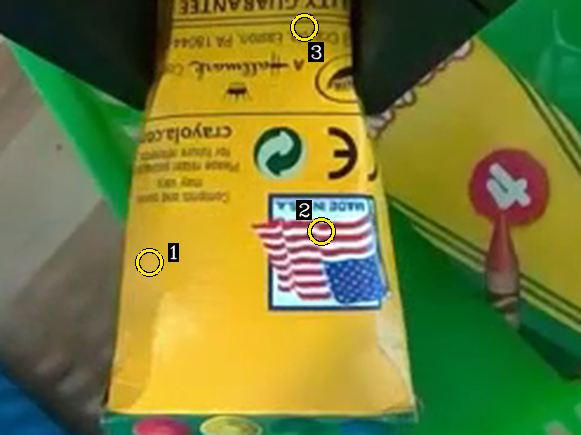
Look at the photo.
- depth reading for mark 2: 8.4 cm
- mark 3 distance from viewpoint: 8.8 cm
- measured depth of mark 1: 8.6 cm
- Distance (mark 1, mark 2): 1.9 cm
